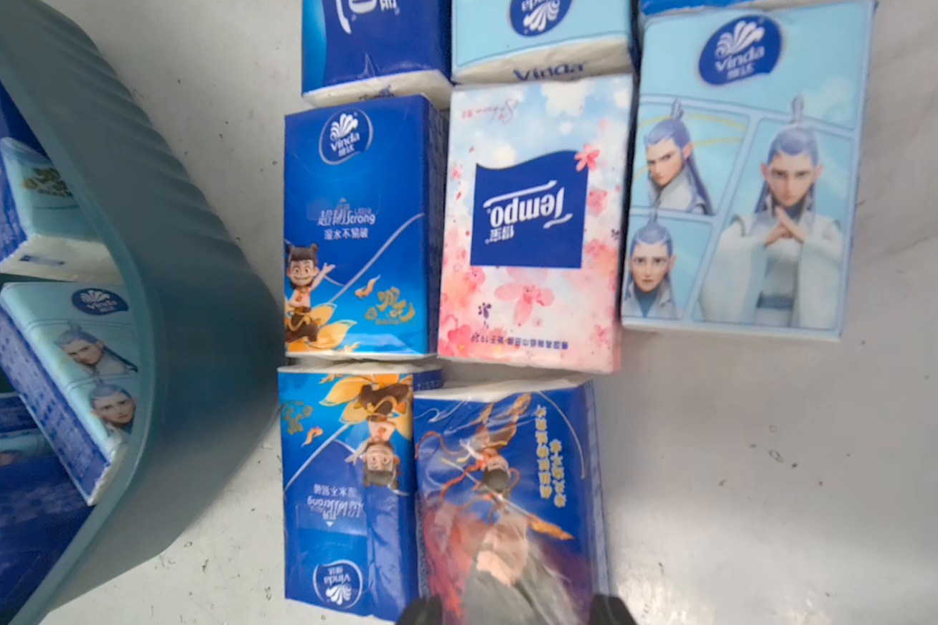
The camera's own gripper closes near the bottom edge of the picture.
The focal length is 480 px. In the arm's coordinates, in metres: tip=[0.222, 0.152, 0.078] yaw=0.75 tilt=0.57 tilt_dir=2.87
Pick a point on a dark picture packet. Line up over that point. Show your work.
Dark picture packet: at (504, 486)
Where the gripper would land: (558, 553)
Error right in the picture ≈ -0.017 m
Error up in the picture ≈ 0.016 m
Picture right, in the arm's axes = (cos(yaw), sin(yaw)) = (cos(0.75), sin(0.75)) = (0.732, 0.682)
Picture up, in the arm's axes = (-sin(yaw), cos(yaw)) = (-0.682, 0.732)
Move = error right × picture right + error up × picture up = -0.017 × (0.732, 0.682) + 0.016 × (-0.682, 0.732) = (-0.023, 0.000) m
Target = tip + move = (0.222, 0.152) + (-0.023, 0.000) = (0.199, 0.152) m
Distance to move = √((-0.023)² + 0.000²) = 0.023 m
Already lined up (within 0.02 m)? 0.023 ≥ 0.02, so no
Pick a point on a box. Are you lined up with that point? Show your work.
Box: at (171, 337)
Where the gripper would land: (558, 553)
Error right in the picture ≈ -0.103 m
Error up in the picture ≈ 0.054 m
Picture right, in the arm's axes = (cos(yaw), sin(yaw)) = (cos(0.75), sin(0.75)) = (0.732, 0.682)
Picture up, in the arm's axes = (-sin(yaw), cos(yaw)) = (-0.682, 0.732)
Move = error right × picture right + error up × picture up = -0.103 × (0.732, 0.682) + 0.054 × (-0.682, 0.732) = (-0.112, -0.031) m
Target = tip + move = (0.222, 0.152) + (-0.112, -0.031) = (0.110, 0.121) m
Distance to move = √((-0.112)² + (-0.031)²) = 0.116 m
Lined up (within 0.02 m)? 0.116 ≥ 0.02, so no
